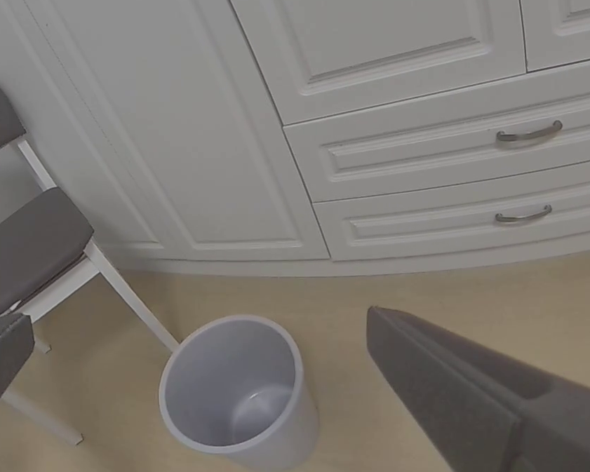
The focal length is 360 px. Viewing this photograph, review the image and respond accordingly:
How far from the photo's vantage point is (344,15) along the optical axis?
0.46m

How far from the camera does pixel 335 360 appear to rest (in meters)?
0.78

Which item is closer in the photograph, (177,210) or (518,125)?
(518,125)

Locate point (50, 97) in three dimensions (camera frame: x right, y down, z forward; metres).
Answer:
(-0.534, -0.290, 0.638)

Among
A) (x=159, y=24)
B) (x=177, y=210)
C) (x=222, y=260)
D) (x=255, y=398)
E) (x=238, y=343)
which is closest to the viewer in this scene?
(x=159, y=24)

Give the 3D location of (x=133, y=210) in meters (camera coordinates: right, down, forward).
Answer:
(-0.412, -0.055, 0.880)

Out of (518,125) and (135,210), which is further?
(135,210)

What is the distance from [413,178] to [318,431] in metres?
0.49

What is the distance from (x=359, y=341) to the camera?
31.44 inches

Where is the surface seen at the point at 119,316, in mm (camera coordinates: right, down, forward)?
(-506, 264, 1021)

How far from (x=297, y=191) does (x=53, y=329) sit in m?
0.93

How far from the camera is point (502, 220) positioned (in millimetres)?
689

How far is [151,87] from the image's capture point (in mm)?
588

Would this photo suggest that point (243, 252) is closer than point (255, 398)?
No

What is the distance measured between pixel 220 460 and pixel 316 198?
21.62 inches

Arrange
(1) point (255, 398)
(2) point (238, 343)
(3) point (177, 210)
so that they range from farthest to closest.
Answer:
(3) point (177, 210) > (1) point (255, 398) > (2) point (238, 343)

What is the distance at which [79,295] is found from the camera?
1125 mm

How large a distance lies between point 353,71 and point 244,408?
0.67m

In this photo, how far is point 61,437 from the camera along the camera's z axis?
762 mm

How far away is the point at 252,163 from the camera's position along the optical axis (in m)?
0.69

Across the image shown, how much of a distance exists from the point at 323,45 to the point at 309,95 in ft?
0.28

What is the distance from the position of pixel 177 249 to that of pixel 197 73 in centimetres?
54.6

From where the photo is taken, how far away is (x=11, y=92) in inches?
25.25
